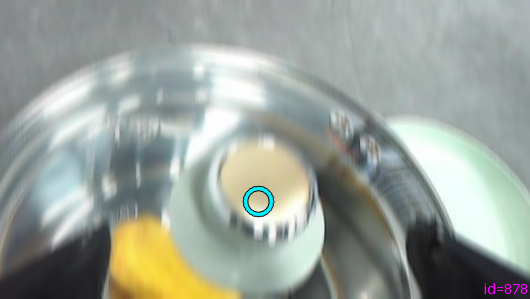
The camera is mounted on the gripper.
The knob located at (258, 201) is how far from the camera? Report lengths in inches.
Approximately 8.1 inches
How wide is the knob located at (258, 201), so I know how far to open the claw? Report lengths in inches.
Approximately 1.8 inches
